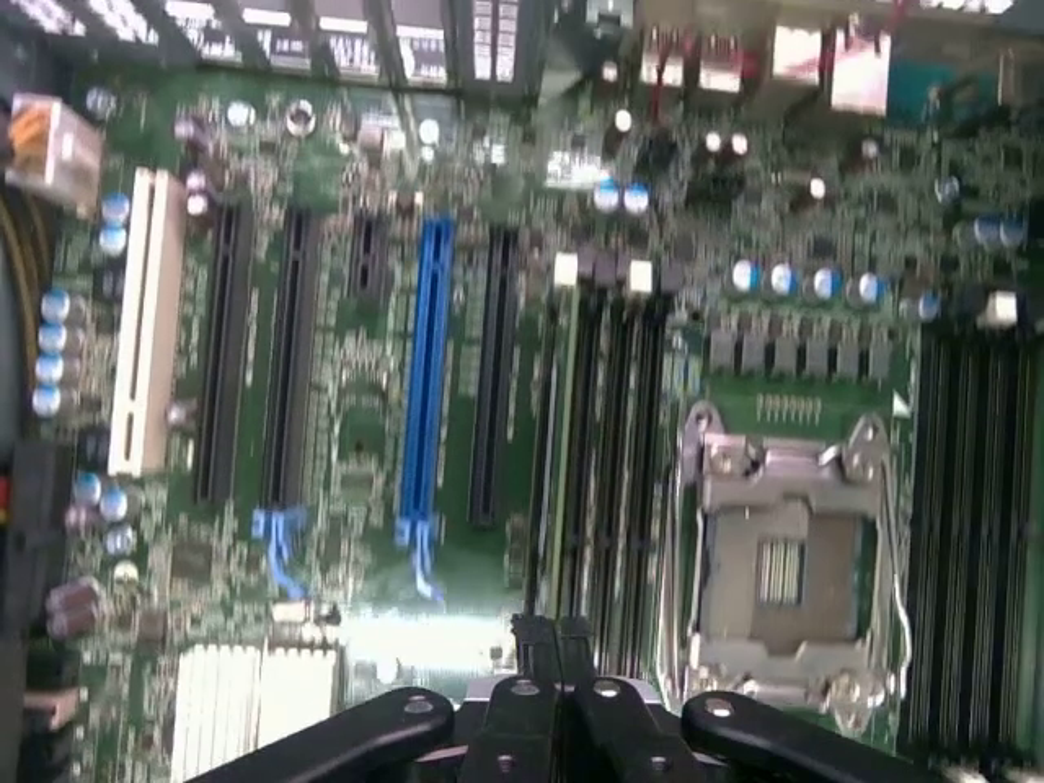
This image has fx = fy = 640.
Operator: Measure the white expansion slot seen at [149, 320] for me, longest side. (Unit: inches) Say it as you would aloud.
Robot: three inches
